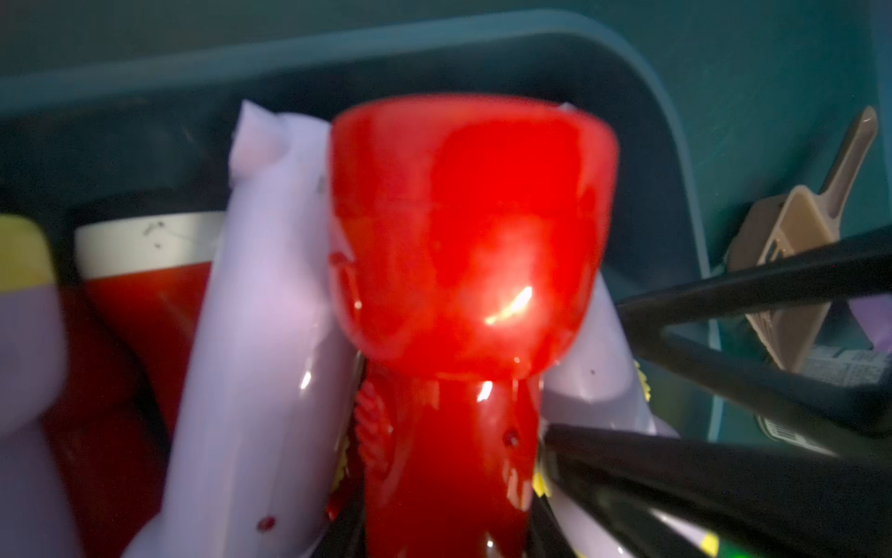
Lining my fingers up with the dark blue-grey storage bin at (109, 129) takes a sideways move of 9.0 cm left.
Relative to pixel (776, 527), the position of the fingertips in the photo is higher.
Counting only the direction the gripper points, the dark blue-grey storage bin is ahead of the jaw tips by 3.1 cm.
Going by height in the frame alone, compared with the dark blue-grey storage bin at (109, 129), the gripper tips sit lower.
